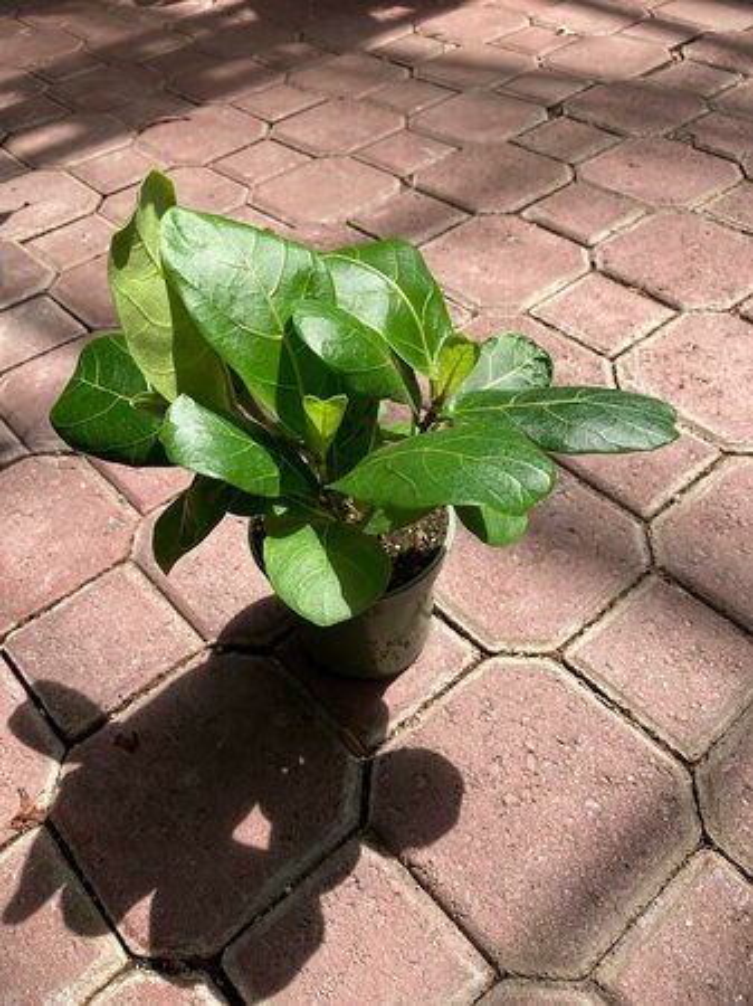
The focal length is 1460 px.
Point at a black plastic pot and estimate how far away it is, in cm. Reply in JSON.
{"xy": [376, 627], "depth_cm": 89.5}
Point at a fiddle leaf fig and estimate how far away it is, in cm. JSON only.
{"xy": [320, 401], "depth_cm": 76.5}
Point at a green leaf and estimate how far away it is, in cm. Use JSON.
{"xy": [159, 307], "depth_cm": 77.7}
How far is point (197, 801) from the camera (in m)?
0.910
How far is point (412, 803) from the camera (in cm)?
90.0
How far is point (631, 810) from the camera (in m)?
0.888
